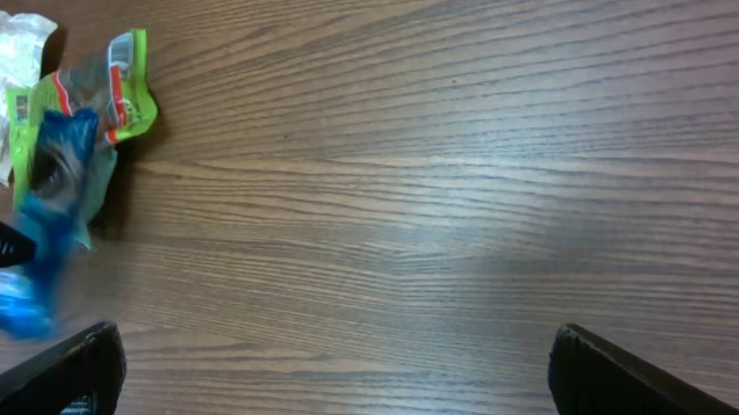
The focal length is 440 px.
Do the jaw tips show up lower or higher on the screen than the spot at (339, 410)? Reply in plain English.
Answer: In the image, the jaw tips appear higher than the spot at (339, 410).
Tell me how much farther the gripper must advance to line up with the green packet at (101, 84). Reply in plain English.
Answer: The axial distance from the jaws to the green packet at (101, 84) is 13.7 inches.
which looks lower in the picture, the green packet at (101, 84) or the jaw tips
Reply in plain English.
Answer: The jaw tips are lower in the picture.
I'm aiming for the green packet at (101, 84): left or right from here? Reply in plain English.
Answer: The green packet at (101, 84) lies to the gripper's left.
